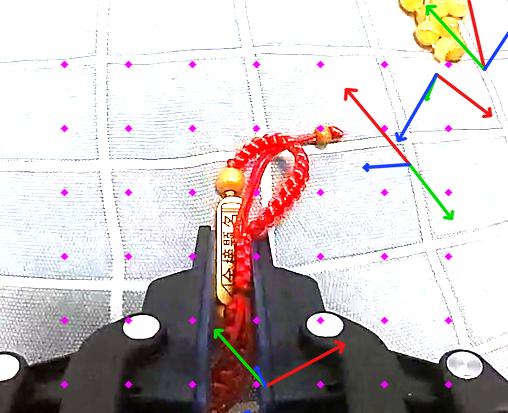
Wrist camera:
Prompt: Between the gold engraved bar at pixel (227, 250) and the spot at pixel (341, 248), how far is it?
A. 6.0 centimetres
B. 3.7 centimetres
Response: B

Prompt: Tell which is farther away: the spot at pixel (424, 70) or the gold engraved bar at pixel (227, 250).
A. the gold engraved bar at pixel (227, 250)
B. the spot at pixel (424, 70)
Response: B

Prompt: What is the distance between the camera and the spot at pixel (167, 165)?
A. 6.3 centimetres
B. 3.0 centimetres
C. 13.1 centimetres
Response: C

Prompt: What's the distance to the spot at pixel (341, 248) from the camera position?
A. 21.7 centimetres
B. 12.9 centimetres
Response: B

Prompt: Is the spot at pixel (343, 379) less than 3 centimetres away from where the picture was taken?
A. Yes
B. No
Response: B

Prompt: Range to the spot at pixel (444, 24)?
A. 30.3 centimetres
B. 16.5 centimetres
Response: B

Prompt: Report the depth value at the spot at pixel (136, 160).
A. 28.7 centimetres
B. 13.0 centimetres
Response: B

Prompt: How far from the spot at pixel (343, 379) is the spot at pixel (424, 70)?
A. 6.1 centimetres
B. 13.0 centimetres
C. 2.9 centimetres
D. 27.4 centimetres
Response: B

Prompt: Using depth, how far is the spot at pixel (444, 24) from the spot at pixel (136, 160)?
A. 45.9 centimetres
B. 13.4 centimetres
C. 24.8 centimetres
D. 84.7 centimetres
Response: B

